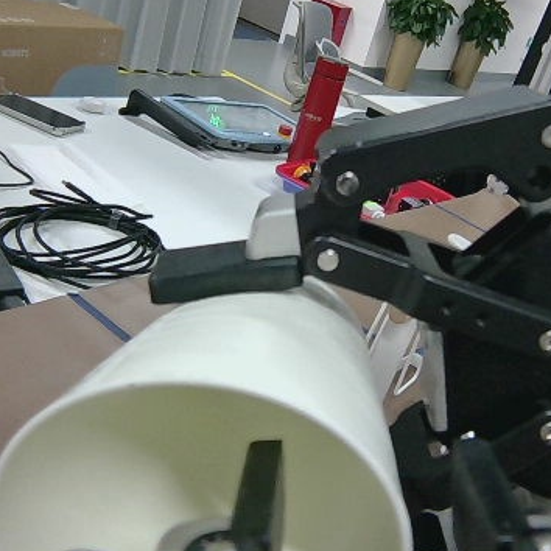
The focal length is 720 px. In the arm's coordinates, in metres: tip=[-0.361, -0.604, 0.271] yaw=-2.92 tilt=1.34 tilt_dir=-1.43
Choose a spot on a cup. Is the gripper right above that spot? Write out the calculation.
Cup: at (131, 459)
Spot straight below the gripper: below the picture
Offset right in the picture ≈ -0.056 m
Offset up in the picture ≈ 0.016 m
Picture right, in the arm's axes = (cos(yaw), sin(yaw)) = (cos(-2.92), sin(-2.92)) = (-0.976, -0.220)
Picture up, in the arm's axes = (-sin(yaw), cos(yaw)) = (0.220, -0.976)
Move = offset right × picture right + offset up × picture up = -0.056 × (-0.976, -0.220) + 0.016 × (0.220, -0.976) = (0.058, -0.003) m
Goal = tip + move = (-0.361, -0.604) + (0.058, -0.003) = (-0.303, -0.607) m
Distance to move = √(0.058² + (-0.003)²) = 0.058 m
Lined up (within 0.02 m)? 0.058 ≥ 0.02, so no
